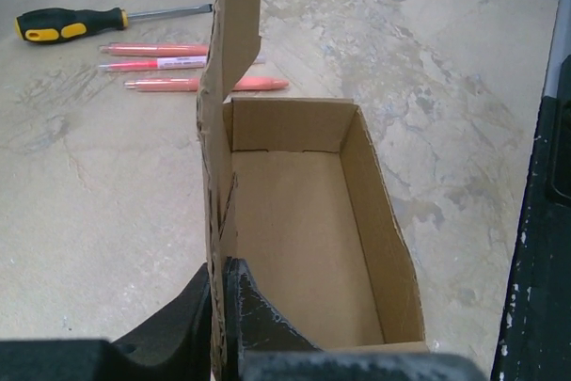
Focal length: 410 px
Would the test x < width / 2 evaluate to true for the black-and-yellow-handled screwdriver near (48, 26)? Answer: yes
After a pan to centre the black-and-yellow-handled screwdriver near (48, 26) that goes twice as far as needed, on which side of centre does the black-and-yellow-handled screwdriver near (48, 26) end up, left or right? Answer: right
